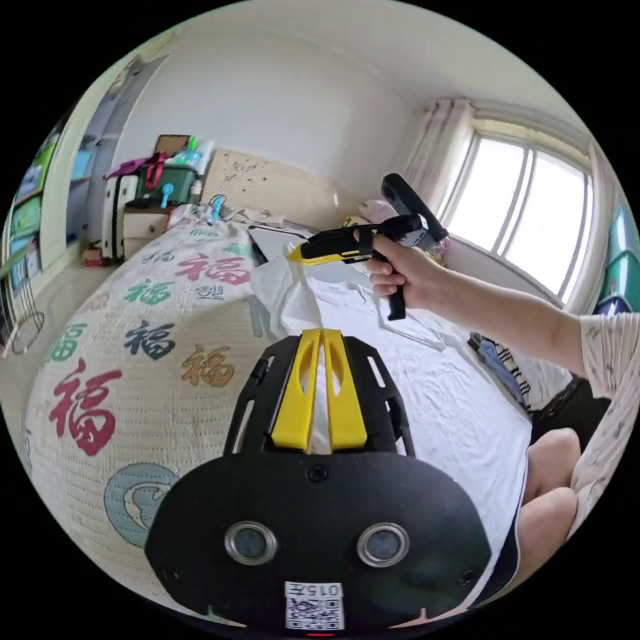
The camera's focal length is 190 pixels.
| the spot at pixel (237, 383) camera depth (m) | 0.263 |
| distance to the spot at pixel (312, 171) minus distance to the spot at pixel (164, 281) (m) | 1.545 |
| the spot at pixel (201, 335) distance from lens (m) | 0.311 |
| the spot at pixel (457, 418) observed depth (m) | 0.317 |
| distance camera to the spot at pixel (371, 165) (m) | 2.125 |
